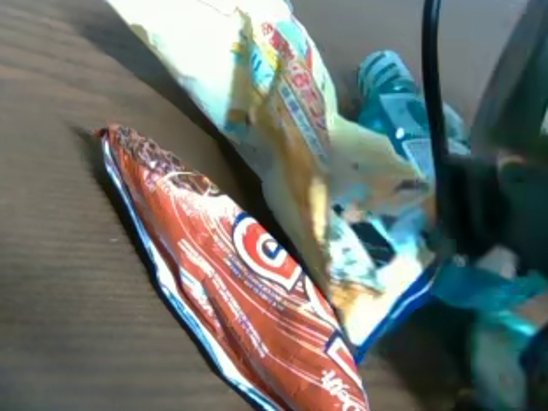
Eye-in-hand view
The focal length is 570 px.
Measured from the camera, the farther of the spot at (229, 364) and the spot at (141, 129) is the spot at (141, 129).
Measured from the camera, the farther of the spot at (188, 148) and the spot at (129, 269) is the spot at (188, 148).
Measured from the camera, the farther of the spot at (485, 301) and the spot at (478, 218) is the spot at (485, 301).
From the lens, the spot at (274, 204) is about 0.260 meters away.
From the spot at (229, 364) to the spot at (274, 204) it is 0.075 meters.
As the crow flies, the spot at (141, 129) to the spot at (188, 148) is 0.027 meters.
